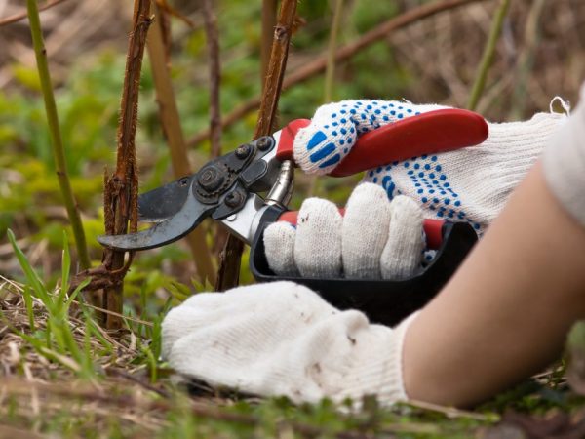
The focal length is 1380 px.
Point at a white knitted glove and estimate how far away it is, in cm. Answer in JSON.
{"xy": [434, 173], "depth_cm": 77.6}
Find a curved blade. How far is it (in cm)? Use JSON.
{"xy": [162, 228], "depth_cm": 78.7}
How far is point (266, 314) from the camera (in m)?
0.69
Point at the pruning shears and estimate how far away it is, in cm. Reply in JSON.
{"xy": [276, 179], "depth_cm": 78.9}
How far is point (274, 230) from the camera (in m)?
0.74
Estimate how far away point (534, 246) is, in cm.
62.8
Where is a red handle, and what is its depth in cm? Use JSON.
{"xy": [401, 139], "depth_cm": 77.1}
